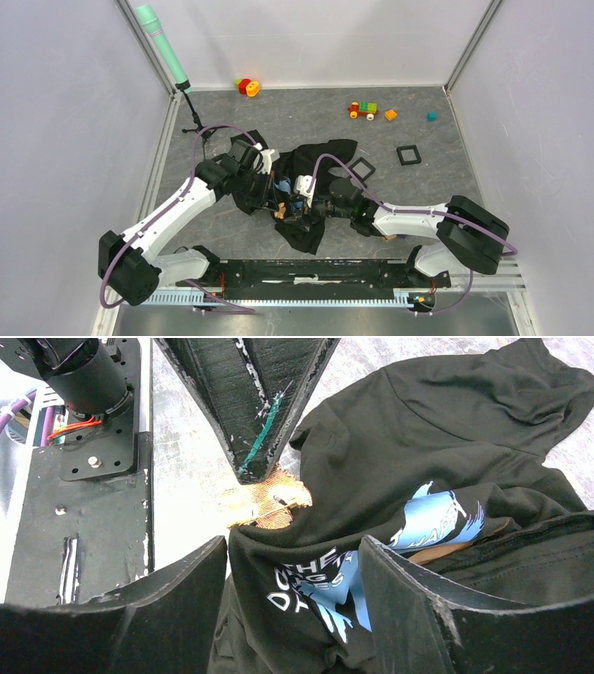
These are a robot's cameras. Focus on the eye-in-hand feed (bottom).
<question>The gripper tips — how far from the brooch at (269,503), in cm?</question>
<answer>~2.7 cm.</answer>
